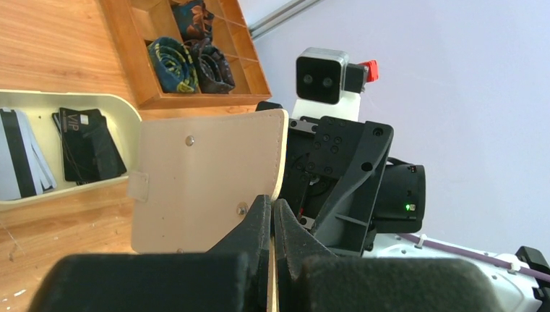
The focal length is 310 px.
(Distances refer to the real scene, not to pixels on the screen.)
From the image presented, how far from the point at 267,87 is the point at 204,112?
20.3 centimetres

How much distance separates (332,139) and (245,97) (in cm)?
40.1

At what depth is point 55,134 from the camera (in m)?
0.34

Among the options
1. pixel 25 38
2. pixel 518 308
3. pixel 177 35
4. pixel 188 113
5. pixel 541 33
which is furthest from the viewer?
pixel 541 33

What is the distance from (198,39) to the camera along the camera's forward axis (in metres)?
0.53

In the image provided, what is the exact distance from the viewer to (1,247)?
0.27m

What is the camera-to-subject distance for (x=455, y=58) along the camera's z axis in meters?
0.68

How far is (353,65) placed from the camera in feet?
0.89

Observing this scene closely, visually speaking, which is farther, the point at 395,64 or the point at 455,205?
the point at 395,64

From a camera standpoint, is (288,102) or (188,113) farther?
(288,102)

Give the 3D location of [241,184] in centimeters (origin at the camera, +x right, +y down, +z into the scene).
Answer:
(-1.8, 1.5, 16.3)

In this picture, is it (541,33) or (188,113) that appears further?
(541,33)

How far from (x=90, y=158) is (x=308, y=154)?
10.15 inches

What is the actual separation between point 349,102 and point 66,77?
334 millimetres

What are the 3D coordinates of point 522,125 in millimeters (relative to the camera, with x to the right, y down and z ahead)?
(508, -62, 633)

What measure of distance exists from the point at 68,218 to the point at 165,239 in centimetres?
19.9

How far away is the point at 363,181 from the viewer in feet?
0.72

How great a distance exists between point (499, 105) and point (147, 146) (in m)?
0.71

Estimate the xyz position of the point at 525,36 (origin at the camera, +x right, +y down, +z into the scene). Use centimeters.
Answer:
(50.4, -24.0, 62.6)

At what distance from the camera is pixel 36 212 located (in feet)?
1.00

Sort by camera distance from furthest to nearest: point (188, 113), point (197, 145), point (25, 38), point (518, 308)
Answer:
point (188, 113)
point (25, 38)
point (518, 308)
point (197, 145)

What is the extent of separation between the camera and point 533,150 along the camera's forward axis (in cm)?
62.6

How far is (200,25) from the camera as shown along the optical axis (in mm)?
524
